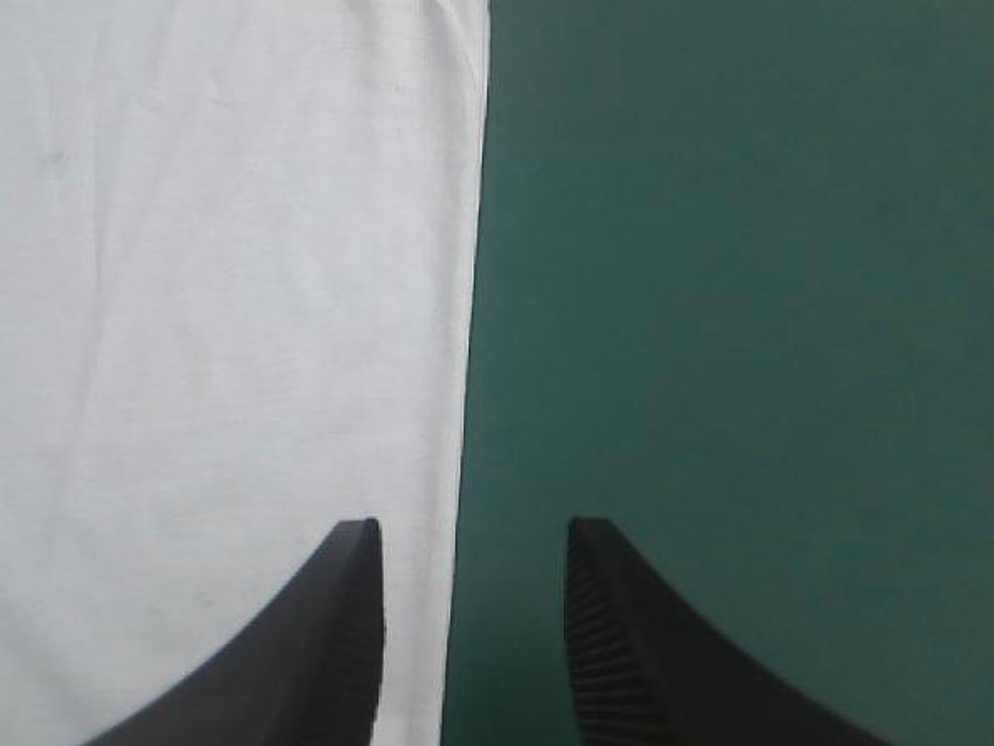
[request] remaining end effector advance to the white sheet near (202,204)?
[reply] 20.1 cm
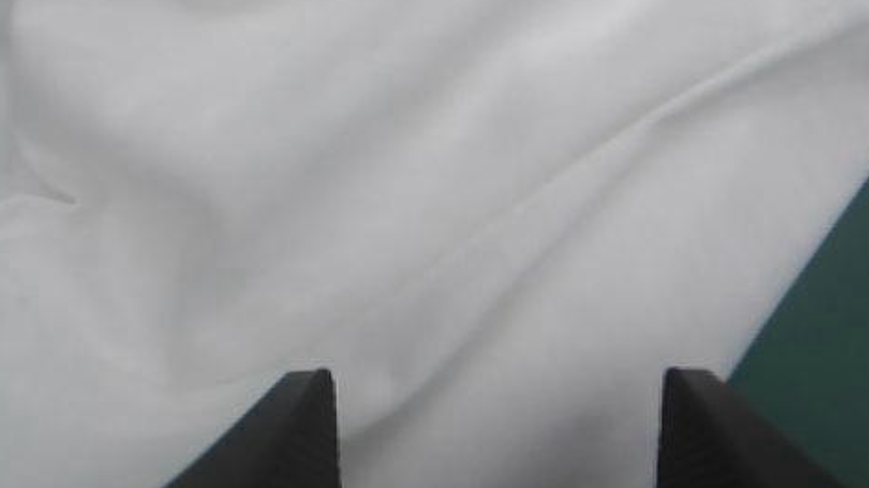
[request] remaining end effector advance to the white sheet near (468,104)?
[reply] 6.5 cm
